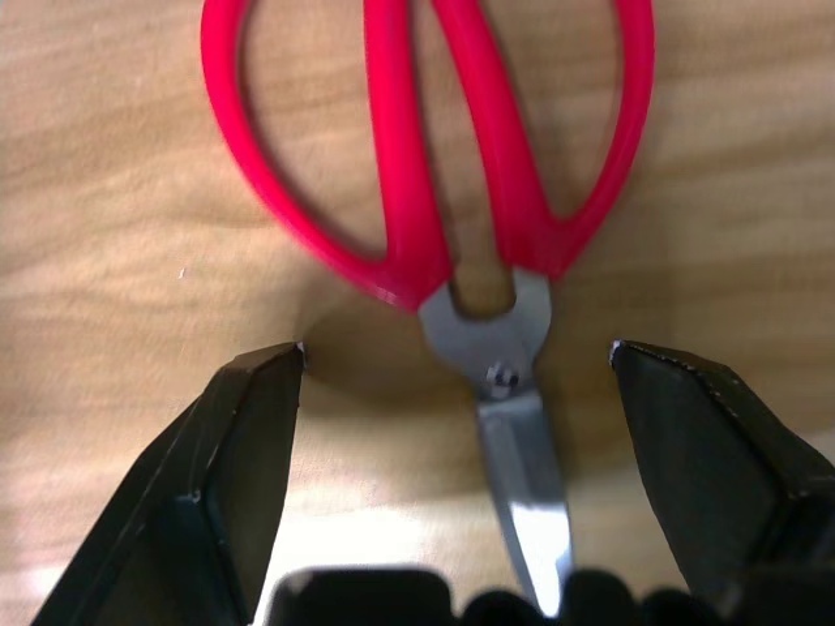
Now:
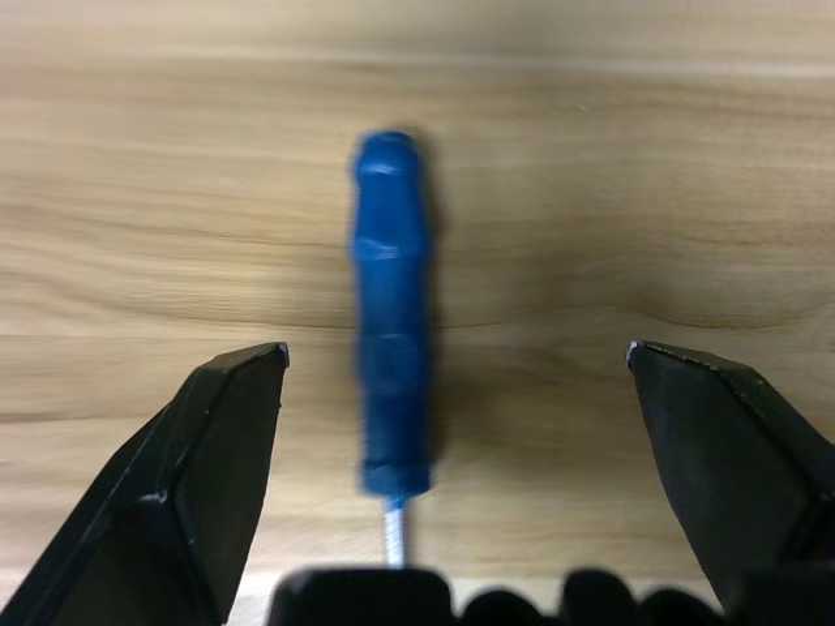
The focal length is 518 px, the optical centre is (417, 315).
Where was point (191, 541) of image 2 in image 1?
on the gripper
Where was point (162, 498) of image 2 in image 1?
on the gripper
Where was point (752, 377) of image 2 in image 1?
on the gripper
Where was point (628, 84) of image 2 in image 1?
out of view
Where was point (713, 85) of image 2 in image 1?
out of view
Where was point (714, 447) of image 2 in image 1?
on the gripper
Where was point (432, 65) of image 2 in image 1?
out of view
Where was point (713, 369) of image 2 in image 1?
on the gripper
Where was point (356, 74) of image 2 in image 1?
out of view
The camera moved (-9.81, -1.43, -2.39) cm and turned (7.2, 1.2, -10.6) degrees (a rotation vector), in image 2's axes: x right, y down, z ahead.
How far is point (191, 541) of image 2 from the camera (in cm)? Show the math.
Same point in image 1: it moves with the camera, so can't triangulate
Depth ~ 6.3 cm
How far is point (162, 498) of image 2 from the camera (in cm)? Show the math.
Same point in image 1: it moves with the camera, so can't triangulate
Depth ~ 6.0 cm
